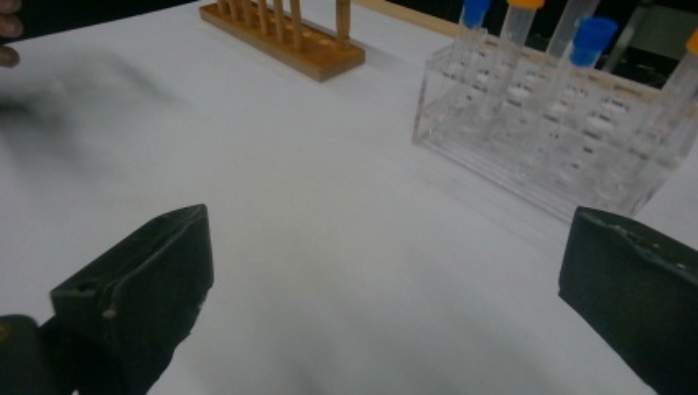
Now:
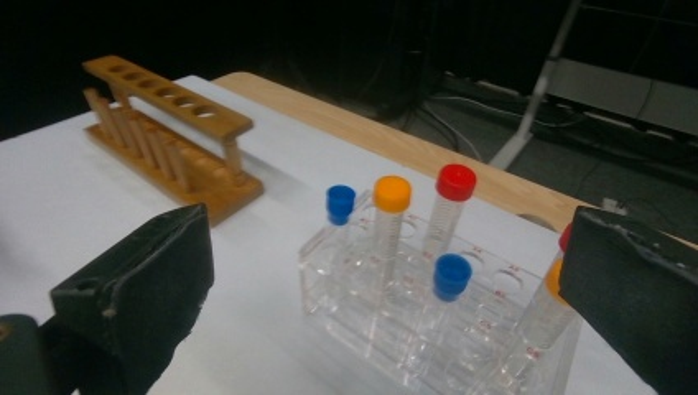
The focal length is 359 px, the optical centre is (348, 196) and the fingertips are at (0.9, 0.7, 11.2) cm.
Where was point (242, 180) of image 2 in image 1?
[348, 46]
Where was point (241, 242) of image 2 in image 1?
[348, 94]
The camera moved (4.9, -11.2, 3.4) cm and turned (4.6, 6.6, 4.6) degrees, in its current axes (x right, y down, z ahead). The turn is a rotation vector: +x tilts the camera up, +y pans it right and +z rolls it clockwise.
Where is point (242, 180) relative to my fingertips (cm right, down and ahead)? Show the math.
Match in image 1: (348, 46)
Lens distortion: small
Corrected for the turn = (348, 46) rotated by (-4.6, -6.6, -4.6) degrees = (296, 80)
Disparity in y = 80 - 180 = -100 px
Pixels from centre = 80 - 196 = -116 px
Depth = (focal length * move down - pixels from centre * move ahead) / disparity = (359 * (-11.2) - (-116) * 3.4) / (-100) = (-4020.8 - (-394.4)) / (-100) = -3626.4 / (-100) = 36.3 cm
Right of the camera = (x - centre x) * depth / focal length = (242 - 348) * 36.3 / 359 = -10.7 cm
Down from the camera = (y - centre y) * depth / focal length = (180 - 196) * 36.3 / 359 = -1.6 cm
Offset = (right, down, depth) - fingertips = (-10.7, -1.6, 36.3) - (0.9, 0.7, 11.2) = (-11.6, -2.3, 25.1) cm
Would closing now pinch that exact spot? no
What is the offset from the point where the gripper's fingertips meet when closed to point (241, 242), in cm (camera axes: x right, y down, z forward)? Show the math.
Match in image 1: (348, 94)
Lens distortion: small
Corrected for the turn = (348, 94) rotated by (-4.6, -6.6, -4.6) degrees = (300, 126)
Disparity in y = 126 - 242 = -116 px
Pixels from centre = 126 - 196 = -70 px
Depth = (focal length * move down - pixels from centre * move ahead) / disparity = (359 * (-11.2) - (-70) * 3.4) / (-116) = (-4020.8 - (-238)) / (-116) = -3782.8 / (-116) = 32.6 cm
Right of the camera = (x - centre x) * depth / focal length = (241 - 348) * 32.6 / 359 = -9.7 cm
Down from the camera = (y - centre y) * depth / focal length = (242 - 196) * 32.6 / 359 = 4.2 cm
Offset = (right, down, depth) - fingertips = (-9.7, 4.2, 32.6) - (0.9, 0.7, 11.2) = (-10.6, 3.5, 21.4) cm
Would closing now pinch that exact spot? no
